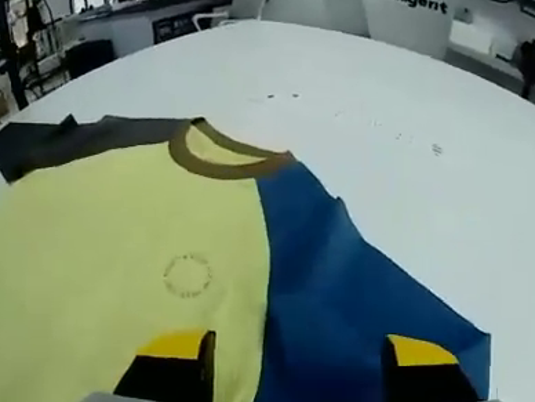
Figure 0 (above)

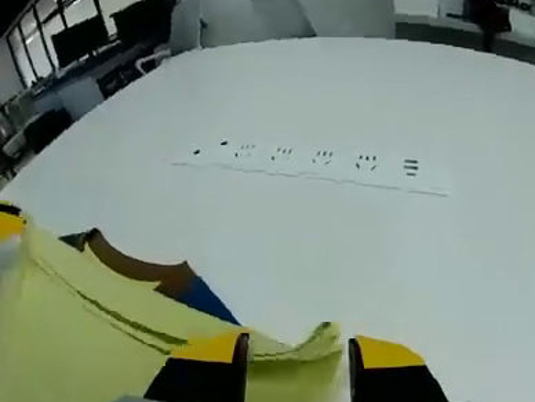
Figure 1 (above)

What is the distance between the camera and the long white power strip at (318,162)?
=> Approx. 0.27 metres.
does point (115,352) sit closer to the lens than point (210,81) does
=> Yes.
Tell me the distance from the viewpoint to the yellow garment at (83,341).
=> Approx. 0.16 metres.
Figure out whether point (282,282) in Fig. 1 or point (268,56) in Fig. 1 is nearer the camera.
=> Point (282,282) in Fig. 1.
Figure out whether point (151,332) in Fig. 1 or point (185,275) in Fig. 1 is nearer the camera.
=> Point (151,332) in Fig. 1.
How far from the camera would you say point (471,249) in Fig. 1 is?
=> Approx. 0.17 metres.
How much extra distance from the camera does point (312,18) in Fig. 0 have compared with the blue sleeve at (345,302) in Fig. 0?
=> Approx. 1.94 metres.
